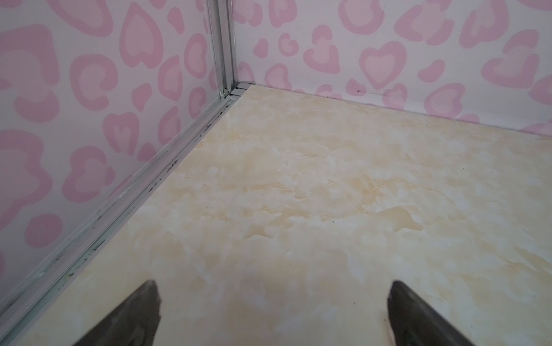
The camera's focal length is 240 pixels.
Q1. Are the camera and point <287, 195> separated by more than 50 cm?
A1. no

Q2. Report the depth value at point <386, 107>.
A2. 41.9 cm

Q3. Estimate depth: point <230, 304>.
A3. 19.5 cm

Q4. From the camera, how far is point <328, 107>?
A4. 40.8 cm

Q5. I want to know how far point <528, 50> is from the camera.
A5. 33.1 cm

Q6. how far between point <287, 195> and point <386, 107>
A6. 27.0 cm

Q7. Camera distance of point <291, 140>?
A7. 34.3 cm

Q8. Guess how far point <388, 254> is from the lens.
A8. 22.6 cm

